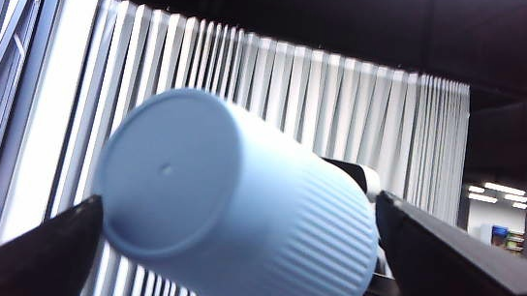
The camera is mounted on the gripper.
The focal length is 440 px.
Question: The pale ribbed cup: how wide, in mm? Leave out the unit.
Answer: 54

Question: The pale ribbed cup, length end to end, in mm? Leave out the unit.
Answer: 95

